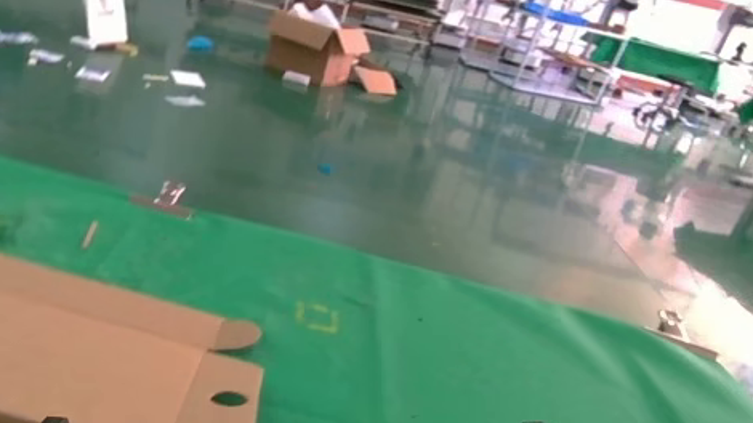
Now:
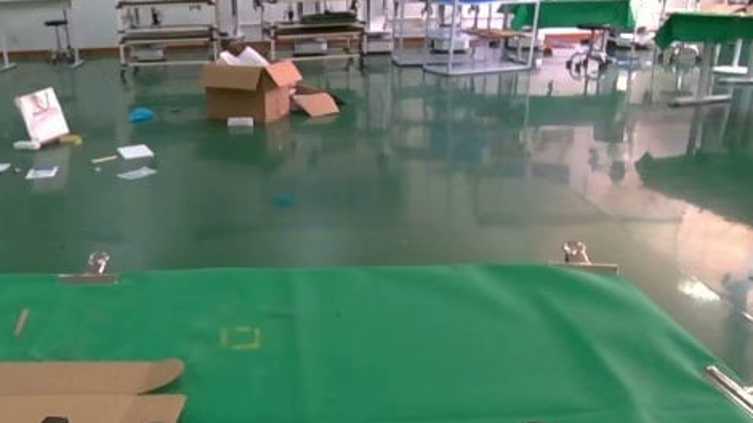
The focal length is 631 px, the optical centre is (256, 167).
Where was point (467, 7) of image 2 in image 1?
[550, 24]
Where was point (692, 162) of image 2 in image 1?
[734, 245]
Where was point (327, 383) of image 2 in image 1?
[408, 395]
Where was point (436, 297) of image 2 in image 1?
[523, 330]
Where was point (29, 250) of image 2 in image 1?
[63, 147]
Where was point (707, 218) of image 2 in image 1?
[737, 306]
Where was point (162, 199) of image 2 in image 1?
[202, 133]
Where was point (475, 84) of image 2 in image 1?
[534, 104]
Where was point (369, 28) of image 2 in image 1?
[445, 18]
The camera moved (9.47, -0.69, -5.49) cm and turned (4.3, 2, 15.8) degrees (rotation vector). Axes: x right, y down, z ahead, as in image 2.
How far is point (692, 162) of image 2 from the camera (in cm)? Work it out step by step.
Match in image 1: (734, 245)
Lens distortion: too large to triangulate
Estimated depth: about 390.1 cm
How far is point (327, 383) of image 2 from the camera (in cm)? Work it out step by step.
Match in image 1: (408, 395)
Lens distortion: small
Without the rotation = (408, 395) rotated by (-4.3, -2, -15.8) degrees = (453, 398)
Shift in x = 453 - 327 = 126 px
Pixels from centre = 453 - 256 = 197 px
Depth = (focal length * move right - pixels from centre * move ahead) / shift = (631 * 9.47 - 197 * (-5.49)) / 126 = (5975.57 - (-1081.53)) / 126 = 7057.1 / 126 = 56.0 cm
